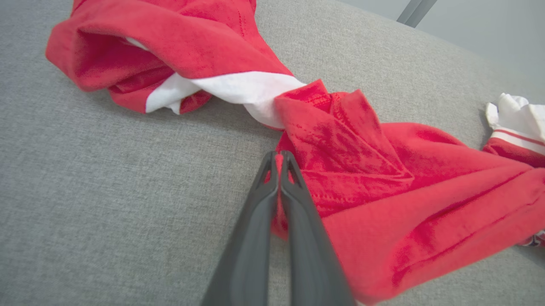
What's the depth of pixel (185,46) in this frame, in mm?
104 millimeters

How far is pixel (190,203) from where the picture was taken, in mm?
126 millimeters

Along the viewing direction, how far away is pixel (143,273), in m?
0.108 meters

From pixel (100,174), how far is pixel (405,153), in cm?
18.2 centimeters

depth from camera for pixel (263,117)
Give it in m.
0.132 meters

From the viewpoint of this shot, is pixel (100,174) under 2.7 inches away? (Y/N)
N

